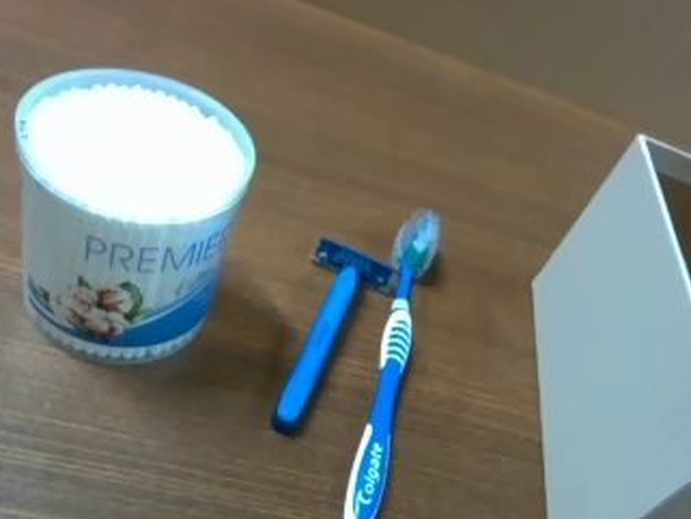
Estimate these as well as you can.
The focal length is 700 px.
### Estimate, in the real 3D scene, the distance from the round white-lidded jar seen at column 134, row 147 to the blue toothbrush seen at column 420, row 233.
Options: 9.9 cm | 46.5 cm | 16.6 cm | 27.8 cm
16.6 cm

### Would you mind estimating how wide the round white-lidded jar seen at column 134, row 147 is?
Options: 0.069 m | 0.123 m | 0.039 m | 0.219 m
0.069 m

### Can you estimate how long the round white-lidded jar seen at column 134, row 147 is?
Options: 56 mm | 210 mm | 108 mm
108 mm

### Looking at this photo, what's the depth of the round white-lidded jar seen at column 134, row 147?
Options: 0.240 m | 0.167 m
0.240 m

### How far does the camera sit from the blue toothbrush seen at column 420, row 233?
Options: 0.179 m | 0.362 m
0.362 m

